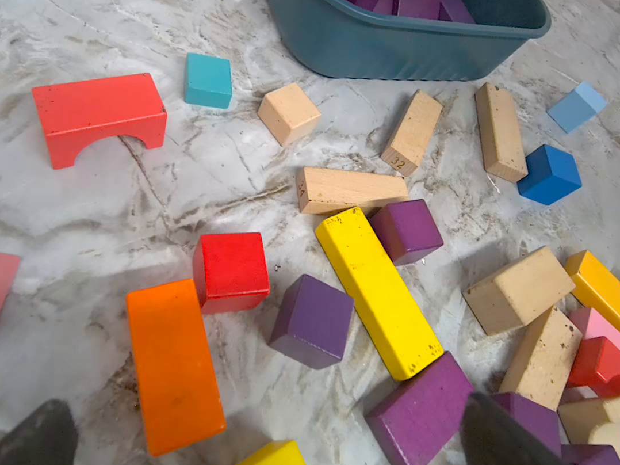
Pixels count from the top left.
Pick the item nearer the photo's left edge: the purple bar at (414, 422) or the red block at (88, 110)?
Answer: the red block
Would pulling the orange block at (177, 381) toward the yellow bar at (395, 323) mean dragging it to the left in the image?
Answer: no
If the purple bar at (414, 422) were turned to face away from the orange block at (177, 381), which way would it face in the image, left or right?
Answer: right
